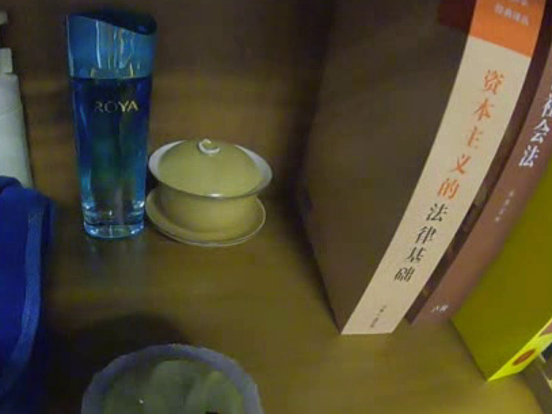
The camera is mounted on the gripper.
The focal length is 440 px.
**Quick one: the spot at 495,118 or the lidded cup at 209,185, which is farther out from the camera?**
the lidded cup at 209,185

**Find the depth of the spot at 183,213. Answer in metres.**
approximately 0.296m

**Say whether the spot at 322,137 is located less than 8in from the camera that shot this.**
no

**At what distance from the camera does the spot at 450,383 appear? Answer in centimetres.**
approximately 25.4cm

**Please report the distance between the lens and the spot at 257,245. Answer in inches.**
approximately 13.3in

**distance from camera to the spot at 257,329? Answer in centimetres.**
approximately 26.6cm

